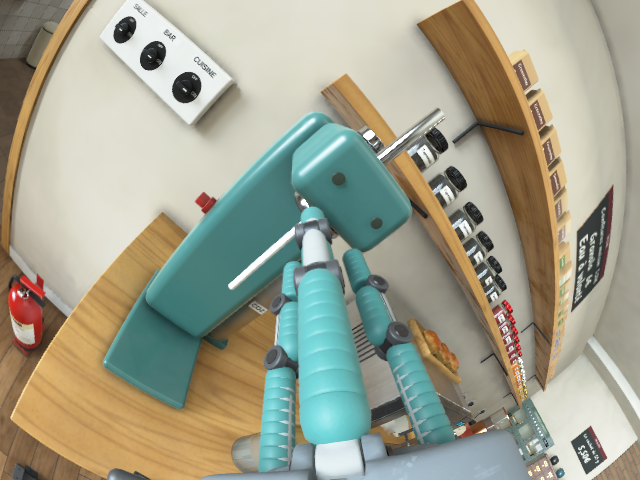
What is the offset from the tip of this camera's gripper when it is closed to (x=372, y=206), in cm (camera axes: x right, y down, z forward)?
(4.1, -3.9, 2.3)

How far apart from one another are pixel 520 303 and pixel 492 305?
229 mm

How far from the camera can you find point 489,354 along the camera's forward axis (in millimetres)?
1151

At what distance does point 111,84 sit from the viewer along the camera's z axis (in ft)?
1.335

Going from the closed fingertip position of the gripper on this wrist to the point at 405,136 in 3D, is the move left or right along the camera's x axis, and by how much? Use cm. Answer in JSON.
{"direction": "right", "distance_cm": 7.5}

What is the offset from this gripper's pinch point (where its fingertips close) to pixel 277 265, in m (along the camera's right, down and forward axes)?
(-0.060, 0.023, 0.174)

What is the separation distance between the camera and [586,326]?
4.683 feet

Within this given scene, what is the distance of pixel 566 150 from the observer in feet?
1.927

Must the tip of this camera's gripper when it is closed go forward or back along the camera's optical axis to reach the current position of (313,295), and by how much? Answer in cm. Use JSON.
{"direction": "back", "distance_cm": 9.9}

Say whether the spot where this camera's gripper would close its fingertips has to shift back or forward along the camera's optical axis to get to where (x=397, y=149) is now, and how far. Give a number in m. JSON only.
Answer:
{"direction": "forward", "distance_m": 0.034}

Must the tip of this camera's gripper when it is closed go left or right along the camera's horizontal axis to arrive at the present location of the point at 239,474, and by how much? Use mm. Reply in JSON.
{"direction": "left", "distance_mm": 17}

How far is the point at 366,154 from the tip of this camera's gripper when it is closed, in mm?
83

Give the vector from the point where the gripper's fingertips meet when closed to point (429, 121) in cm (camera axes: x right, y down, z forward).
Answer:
(9.8, -11.9, 2.3)

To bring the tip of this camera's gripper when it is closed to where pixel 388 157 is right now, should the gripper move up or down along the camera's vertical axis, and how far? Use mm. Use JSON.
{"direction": "up", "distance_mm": 86}

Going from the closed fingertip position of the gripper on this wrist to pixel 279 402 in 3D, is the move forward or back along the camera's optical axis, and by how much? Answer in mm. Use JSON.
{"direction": "back", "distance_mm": 76}

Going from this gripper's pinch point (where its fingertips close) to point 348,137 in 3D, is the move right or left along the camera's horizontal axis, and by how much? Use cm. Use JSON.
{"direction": "right", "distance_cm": 2.0}

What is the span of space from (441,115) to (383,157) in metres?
0.070

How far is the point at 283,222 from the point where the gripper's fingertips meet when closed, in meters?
0.155

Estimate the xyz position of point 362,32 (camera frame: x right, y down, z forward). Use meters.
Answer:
(0.095, -0.462, 0.432)
